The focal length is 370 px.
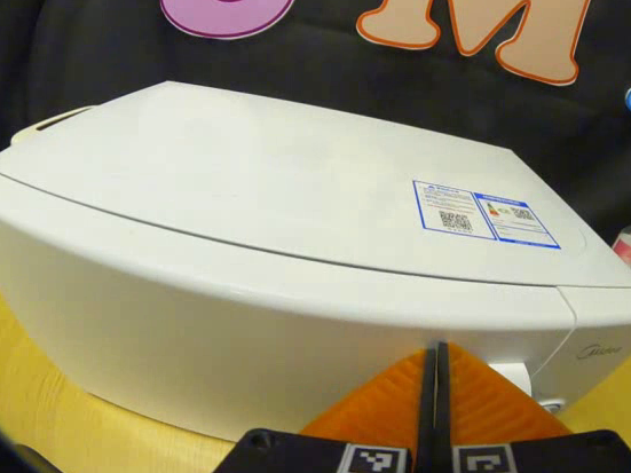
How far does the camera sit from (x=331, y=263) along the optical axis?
143 mm

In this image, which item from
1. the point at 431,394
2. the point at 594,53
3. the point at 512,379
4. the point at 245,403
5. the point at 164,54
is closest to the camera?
the point at 431,394

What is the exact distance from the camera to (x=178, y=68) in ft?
1.762

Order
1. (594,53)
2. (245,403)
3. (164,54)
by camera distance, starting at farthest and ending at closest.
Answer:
(164,54) → (594,53) → (245,403)

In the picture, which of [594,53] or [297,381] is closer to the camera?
[297,381]

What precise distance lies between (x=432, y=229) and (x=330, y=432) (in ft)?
0.386

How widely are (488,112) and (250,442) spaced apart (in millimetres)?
561

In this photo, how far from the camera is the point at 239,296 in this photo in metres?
0.127

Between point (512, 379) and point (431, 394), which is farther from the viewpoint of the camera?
point (512, 379)

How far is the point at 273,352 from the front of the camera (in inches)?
5.71

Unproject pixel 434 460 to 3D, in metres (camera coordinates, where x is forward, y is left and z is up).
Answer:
(0.075, -0.024, -0.067)

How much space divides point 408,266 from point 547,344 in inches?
2.97

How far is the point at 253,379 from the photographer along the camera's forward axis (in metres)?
0.163

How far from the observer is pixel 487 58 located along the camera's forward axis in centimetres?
42.8

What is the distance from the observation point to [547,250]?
16.6cm

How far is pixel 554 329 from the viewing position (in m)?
0.125

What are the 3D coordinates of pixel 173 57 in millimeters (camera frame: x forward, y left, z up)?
(528, 270, 319)

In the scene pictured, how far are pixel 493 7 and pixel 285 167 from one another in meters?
0.437

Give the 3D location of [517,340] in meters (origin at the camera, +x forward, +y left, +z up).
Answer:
(0.130, -0.079, -0.052)

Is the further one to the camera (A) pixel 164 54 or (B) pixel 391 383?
(A) pixel 164 54

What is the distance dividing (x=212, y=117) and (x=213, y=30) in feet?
1.182

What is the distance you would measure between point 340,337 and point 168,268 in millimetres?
69

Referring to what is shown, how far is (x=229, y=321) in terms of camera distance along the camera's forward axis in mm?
136
